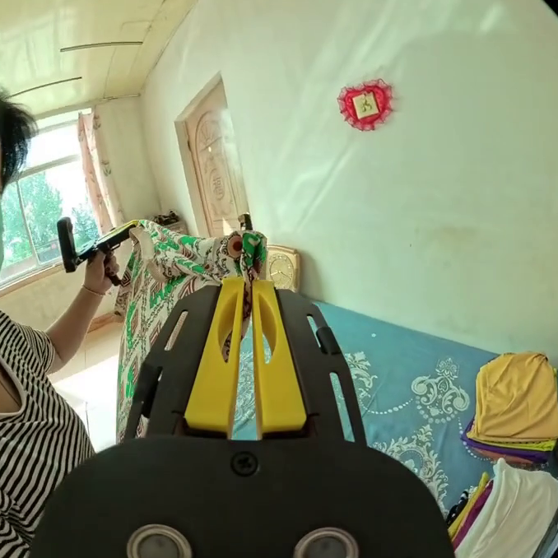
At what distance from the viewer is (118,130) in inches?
99.68

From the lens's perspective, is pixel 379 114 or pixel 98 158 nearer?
pixel 379 114

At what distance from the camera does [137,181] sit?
296.2 centimetres

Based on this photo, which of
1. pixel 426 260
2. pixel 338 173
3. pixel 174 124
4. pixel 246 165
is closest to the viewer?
pixel 426 260

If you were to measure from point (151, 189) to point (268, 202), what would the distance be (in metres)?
2.59

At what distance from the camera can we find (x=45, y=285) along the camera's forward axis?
2.36m

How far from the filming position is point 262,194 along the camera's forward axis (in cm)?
165.9

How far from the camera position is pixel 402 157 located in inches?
35.90

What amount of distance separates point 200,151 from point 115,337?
8.901 feet

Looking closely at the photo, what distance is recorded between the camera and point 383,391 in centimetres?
83.5

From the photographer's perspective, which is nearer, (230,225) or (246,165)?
(246,165)

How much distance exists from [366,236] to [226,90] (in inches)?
61.24

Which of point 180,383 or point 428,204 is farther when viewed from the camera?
point 428,204

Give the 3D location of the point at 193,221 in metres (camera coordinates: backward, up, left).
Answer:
(-2.650, 0.714, 1.033)

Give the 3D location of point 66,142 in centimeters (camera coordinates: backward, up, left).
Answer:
(-225.4, 225.6, 328.1)

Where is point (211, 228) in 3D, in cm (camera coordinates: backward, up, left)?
(-261.6, 60.8, 78.6)

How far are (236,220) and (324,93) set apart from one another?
1386 millimetres

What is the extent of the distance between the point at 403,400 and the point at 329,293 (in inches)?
33.86

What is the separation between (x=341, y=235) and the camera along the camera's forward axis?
131.4 cm

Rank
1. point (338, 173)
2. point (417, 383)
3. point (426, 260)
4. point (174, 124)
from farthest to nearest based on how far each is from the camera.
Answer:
1. point (174, 124)
2. point (338, 173)
3. point (426, 260)
4. point (417, 383)

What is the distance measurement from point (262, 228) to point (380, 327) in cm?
110.7

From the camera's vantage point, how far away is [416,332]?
43.69 inches

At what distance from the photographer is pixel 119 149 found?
2642mm
